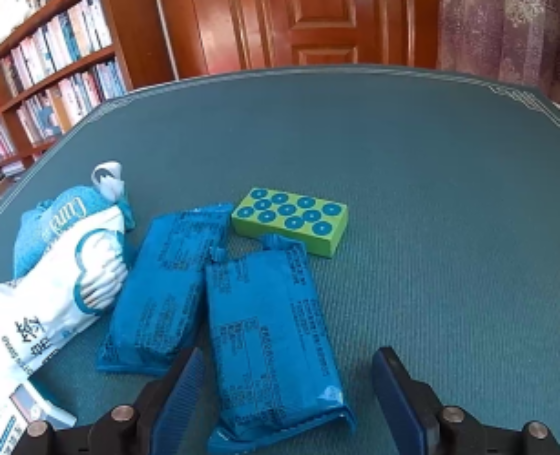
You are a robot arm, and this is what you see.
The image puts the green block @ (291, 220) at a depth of 0.167 m.
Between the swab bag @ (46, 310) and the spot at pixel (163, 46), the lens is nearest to the swab bag @ (46, 310).
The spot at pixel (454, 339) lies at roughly 0.120 m from the camera.
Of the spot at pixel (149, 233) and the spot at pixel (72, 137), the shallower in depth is the spot at pixel (149, 233).
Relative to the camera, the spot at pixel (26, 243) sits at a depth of 0.170 m.
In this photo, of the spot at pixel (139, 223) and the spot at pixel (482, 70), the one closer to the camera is the spot at pixel (139, 223).
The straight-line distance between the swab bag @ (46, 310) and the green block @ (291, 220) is 0.132 m.
